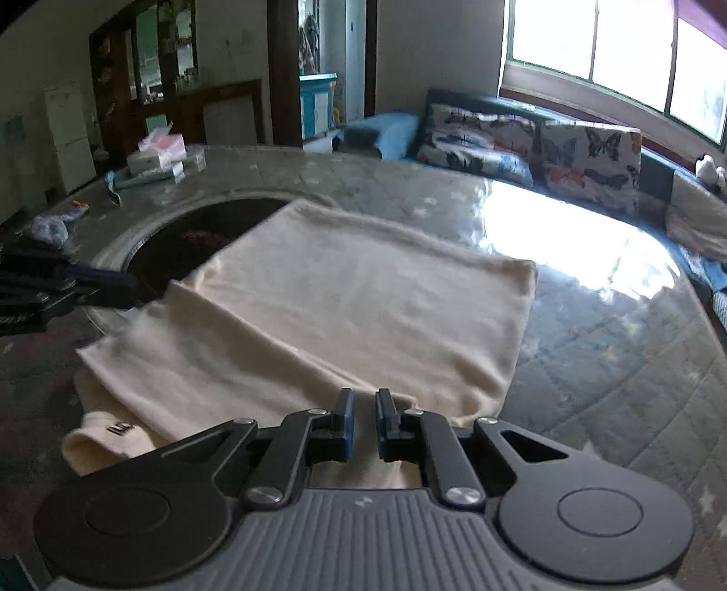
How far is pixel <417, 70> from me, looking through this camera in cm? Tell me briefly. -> Around 160 centimetres.
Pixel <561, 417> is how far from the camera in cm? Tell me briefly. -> Close to 18 centimetres.
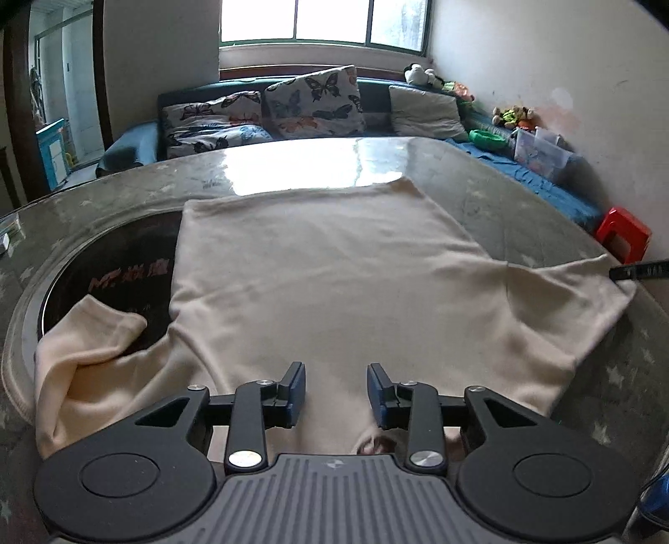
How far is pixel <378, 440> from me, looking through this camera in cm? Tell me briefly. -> Around 14 centimetres.
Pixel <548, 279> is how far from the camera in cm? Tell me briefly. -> Close to 24 centimetres.
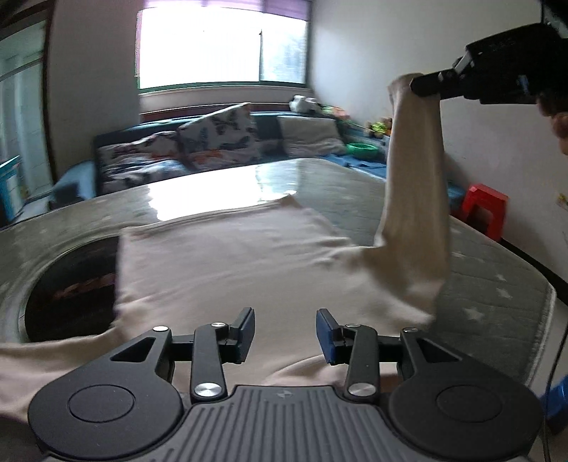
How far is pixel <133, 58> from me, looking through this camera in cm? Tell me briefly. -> Around 131 centimetres.
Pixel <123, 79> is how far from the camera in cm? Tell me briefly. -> Close to 136 centimetres.
